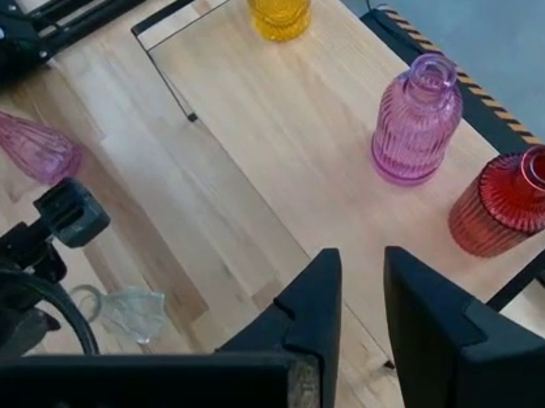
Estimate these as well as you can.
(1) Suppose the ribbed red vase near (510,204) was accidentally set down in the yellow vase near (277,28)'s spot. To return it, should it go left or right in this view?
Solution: right
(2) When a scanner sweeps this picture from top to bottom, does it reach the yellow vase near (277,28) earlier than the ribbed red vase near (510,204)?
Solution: yes
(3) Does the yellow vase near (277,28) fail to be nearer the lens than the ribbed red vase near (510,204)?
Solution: yes
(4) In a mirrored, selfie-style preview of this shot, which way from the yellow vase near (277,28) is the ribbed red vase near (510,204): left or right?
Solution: left
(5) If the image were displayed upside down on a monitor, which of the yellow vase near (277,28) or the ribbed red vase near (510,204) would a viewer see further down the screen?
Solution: the yellow vase
